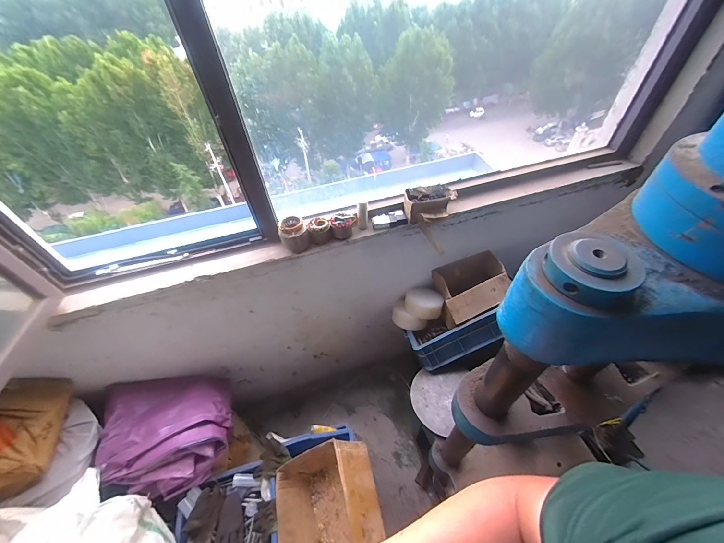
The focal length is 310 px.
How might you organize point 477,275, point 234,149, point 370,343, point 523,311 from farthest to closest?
point 370,343 → point 477,275 → point 234,149 → point 523,311

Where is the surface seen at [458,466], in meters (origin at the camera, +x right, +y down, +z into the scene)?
(0.308, 0.623, 0.979)

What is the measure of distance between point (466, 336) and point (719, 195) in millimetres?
846

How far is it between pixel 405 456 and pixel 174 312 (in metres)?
1.139

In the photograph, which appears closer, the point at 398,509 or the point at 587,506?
the point at 587,506

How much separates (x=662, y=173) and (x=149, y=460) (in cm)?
139.9

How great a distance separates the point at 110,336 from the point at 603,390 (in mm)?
1354

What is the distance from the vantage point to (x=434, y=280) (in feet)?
4.128

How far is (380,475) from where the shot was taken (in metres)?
1.344

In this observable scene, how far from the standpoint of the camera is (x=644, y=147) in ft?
3.925

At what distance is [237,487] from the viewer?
1.033 m

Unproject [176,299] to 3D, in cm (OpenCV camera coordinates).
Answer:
(-58.6, 8.7, 96.7)

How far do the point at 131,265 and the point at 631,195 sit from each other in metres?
1.197

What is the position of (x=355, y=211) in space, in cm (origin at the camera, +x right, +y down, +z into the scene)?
(-2.0, -19.9, 101.9)

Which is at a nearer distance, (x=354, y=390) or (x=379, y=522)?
(x=379, y=522)

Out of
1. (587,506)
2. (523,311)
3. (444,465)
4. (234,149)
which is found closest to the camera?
(587,506)

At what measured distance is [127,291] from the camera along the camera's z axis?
890 mm

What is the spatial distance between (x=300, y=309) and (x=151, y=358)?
57.9cm

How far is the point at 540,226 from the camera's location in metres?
1.243

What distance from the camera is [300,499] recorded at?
1010 millimetres

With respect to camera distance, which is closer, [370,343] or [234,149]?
[234,149]

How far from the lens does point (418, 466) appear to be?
1352 millimetres

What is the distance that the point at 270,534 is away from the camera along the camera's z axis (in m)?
0.911
